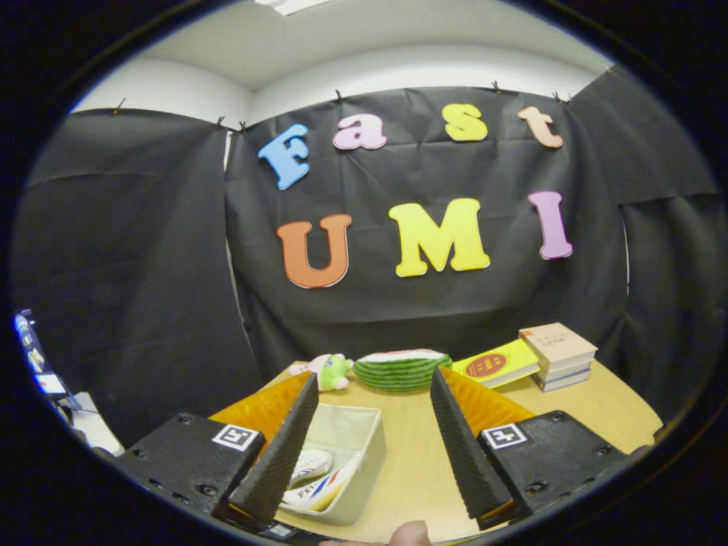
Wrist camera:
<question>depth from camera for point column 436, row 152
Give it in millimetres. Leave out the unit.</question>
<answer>801</answer>
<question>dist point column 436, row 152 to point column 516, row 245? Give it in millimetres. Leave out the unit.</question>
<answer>501</answer>
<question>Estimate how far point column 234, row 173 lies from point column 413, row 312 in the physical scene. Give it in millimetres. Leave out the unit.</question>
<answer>1064</answer>
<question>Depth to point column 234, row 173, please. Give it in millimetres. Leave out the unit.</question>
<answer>943</answer>
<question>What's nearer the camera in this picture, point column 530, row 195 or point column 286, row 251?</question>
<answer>point column 530, row 195</answer>
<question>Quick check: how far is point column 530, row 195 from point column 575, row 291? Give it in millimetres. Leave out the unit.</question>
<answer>485</answer>
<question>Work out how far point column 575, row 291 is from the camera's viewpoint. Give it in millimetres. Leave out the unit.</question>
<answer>710</answer>
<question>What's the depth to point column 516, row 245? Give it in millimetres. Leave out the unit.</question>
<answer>764</answer>
